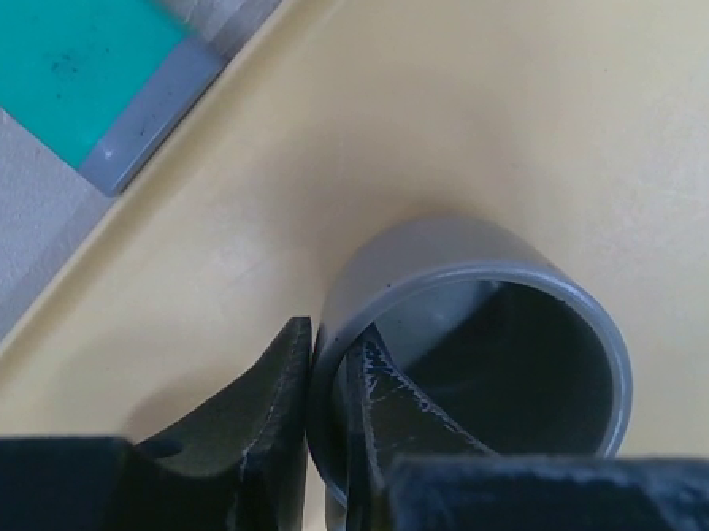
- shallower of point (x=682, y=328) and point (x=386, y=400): point (x=386, y=400)
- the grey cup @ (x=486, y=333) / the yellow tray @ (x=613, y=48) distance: 8.2 centimeters
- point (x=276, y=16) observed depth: 14.2 centimeters
